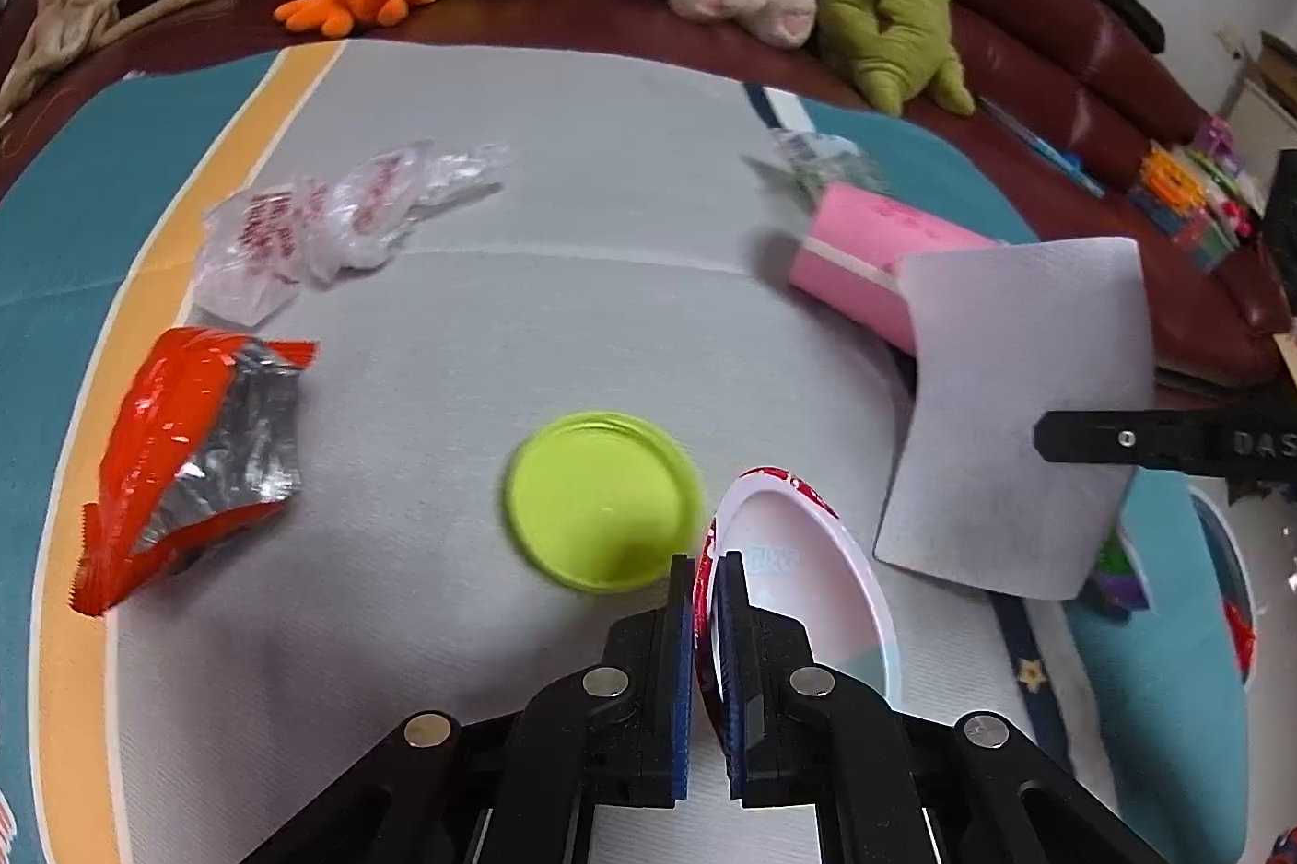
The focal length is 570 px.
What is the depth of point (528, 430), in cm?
17.5
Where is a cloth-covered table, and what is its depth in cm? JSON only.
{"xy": [579, 313], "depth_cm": 20.8}
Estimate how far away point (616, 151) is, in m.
0.278
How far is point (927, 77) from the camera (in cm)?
69.5
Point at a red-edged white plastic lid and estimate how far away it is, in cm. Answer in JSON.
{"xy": [800, 571], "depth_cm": 13.8}
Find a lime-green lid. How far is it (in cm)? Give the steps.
Location: (602, 499)
Edges: (505, 524), (700, 480)
Apparent size = √((700 - 505)² + (524 - 480)²) = 200 px
Actual size ≈ 6.1 cm
Distance from the camera = focal length × actual size / apparent size = 570 × 6.1 / 200 = 17.4 cm
